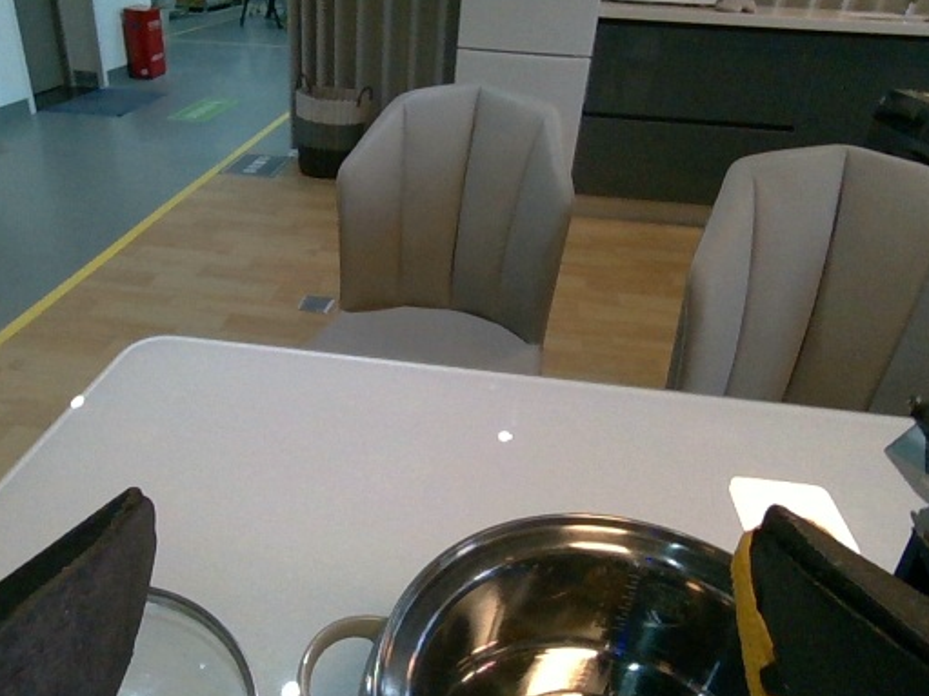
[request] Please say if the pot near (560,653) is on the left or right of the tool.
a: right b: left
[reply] a
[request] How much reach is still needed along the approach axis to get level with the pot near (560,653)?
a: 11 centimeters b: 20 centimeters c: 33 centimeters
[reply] b
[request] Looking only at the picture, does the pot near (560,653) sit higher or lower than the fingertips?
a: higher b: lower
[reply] b
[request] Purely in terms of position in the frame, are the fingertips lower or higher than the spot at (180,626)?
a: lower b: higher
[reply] b
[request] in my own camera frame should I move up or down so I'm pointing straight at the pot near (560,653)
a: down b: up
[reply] a
